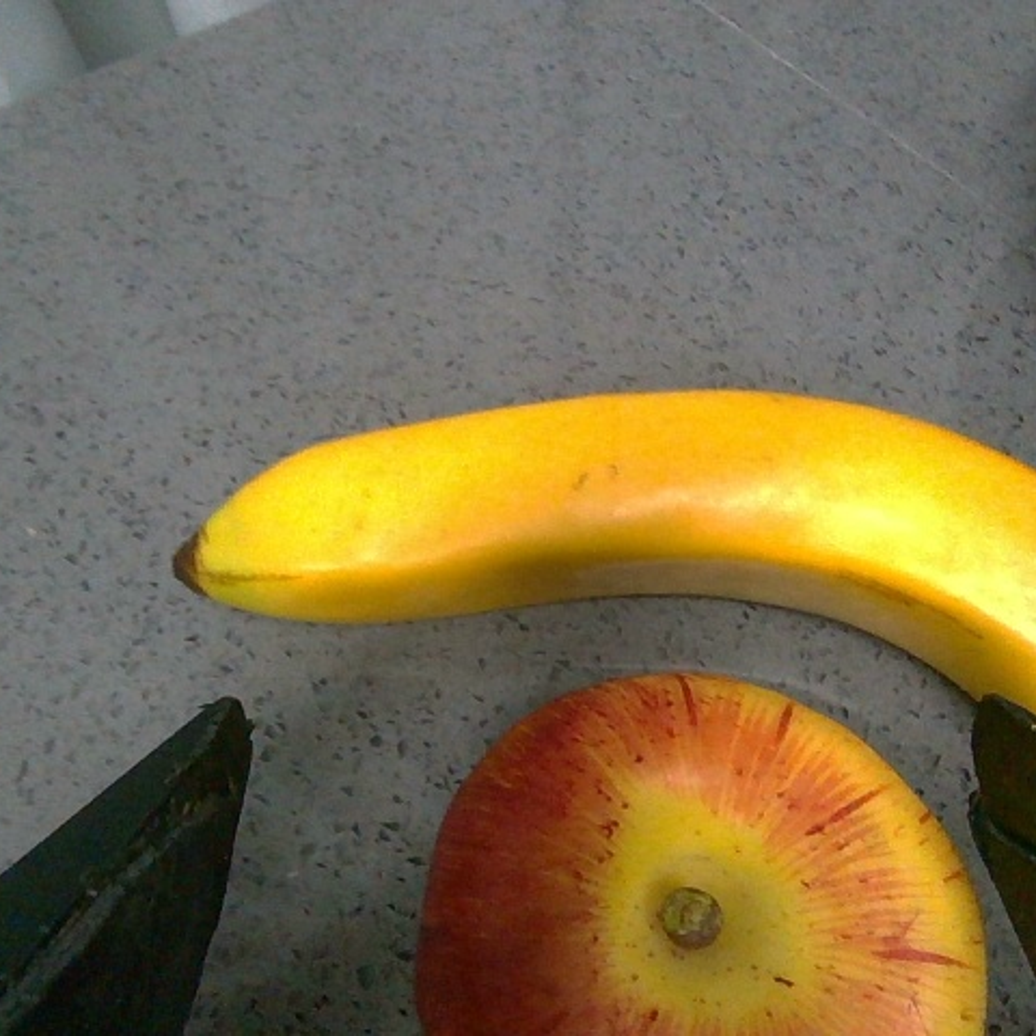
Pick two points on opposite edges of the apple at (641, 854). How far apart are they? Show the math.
Actual span: about 6.0 cm
Edge pixels: (434, 854), (957, 854)
Span in the image = 957 - 434 = 523 px
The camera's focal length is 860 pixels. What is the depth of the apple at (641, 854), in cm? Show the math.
Distance = focal length * actual span / span in the image = 860 * 6.0 / 523 = 9.9 cm
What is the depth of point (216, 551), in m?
0.154
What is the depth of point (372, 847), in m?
0.153
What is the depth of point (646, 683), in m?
0.109
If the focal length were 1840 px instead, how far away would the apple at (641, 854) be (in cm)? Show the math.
Distance = focal length * actual span / span in the image = 1840 * 6.0 / 523 = 21.1 cm
